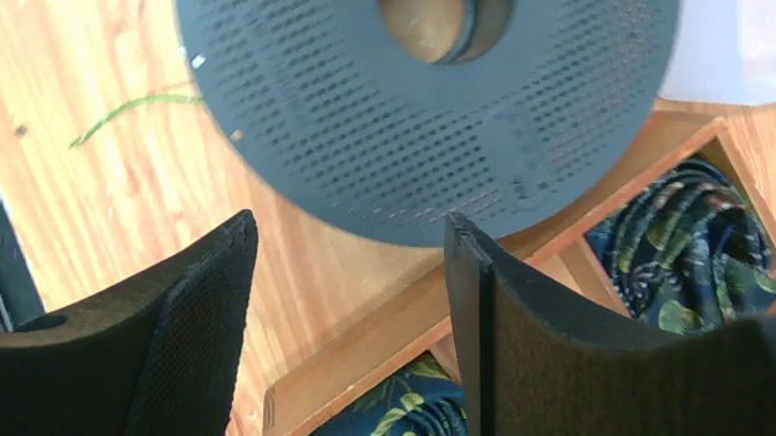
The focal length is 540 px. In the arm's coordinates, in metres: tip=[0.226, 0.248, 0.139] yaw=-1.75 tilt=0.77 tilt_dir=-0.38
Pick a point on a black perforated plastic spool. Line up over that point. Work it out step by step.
Black perforated plastic spool: pixel (395, 139)
Where the gripper would land: (329, 189)
Error right in the picture: about 0.025 m
Error up in the picture: about 0.018 m
Picture right, in the arm's axes = (cos(yaw), sin(yaw)) = (cos(-1.75), sin(-1.75)) = (-0.178, -0.984)
Picture up, in the arm's axes = (-sin(yaw), cos(yaw)) = (0.984, -0.178)
Move = error right * picture right + error up * picture up = 0.025 * (-0.178, -0.984) + 0.018 * (0.984, -0.178) = (0.013, -0.028) m
Target = tip + move = (0.226, 0.248) + (0.013, -0.028) = (0.239, 0.220) m
Length of the move = sqrt(0.013^2 + (-0.028)^2) = 0.031 m
Already lined up (within 0.02 m)? 0.031 >= 0.02, so no
